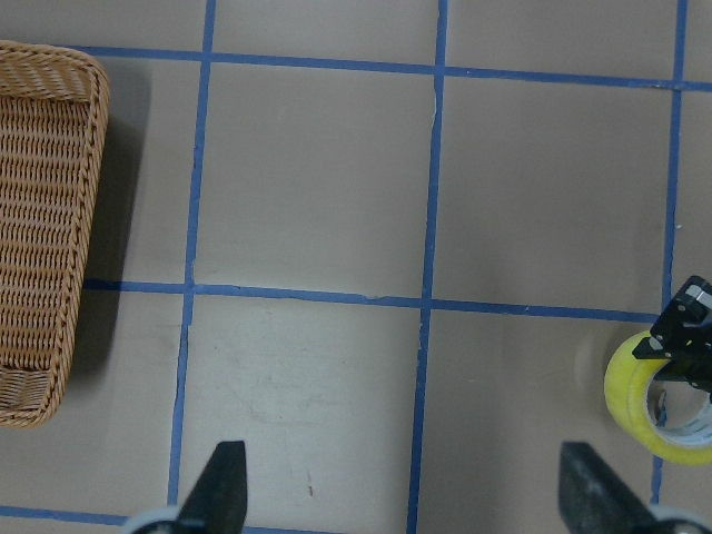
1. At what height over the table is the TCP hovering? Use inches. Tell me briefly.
The drop is 14.2 inches.
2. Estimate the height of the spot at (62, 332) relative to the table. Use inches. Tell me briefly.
Its height is 2.4 inches.
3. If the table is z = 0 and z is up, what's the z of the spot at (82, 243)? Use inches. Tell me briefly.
It's 2.5 inches up.
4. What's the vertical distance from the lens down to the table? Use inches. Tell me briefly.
It's 20.6 inches up.
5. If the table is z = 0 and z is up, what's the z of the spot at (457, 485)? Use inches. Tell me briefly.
It's 0.0 inches up.
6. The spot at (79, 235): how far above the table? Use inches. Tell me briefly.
Its height is 2.4 inches.
